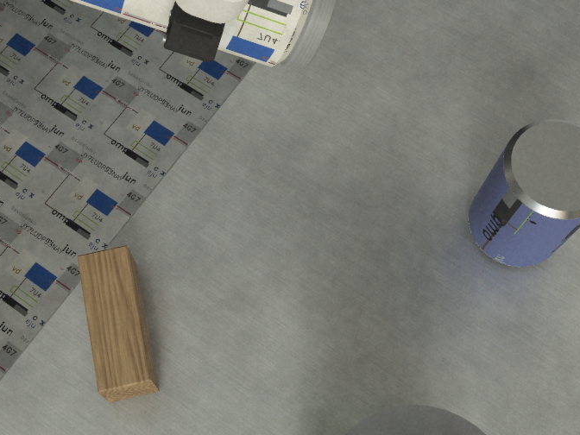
Question: Give me the depth of the can at pixel 540,192. Report lengths in centimeters.
Answer: About 54.5 centimetres.

Question: What's the distance from my viewpoint to the block at pixel 117,324? Report lengths in centimeters.
Answer: Looks like 56.8 centimetres.

Question: distance the block at pixel 117,324 and the can at pixel 540,192
Report lengths in centimeters.
Answer: Looks like 30.1 centimetres.

Question: Seen from the camera, which is farther off, point 149,349 or point 133,148?
Answer: I'd go with point 133,148.

Question: Give the depth of point 99,255 relative to the camera. Report lengths in centimeters.
Answer: Maybe 58.6 centimetres.

Question: Range to point 131,349? Report lengths in centimeters.
Answer: I'd say 56.2 centimetres.

Question: Point 141,349 — depth? Report lengths in centimeters.
Answer: About 56.2 centimetres.

Question: Using depth, how far is point 131,349 from point 99,255? Report lengths in centimeters.
Answer: 7.3 centimetres

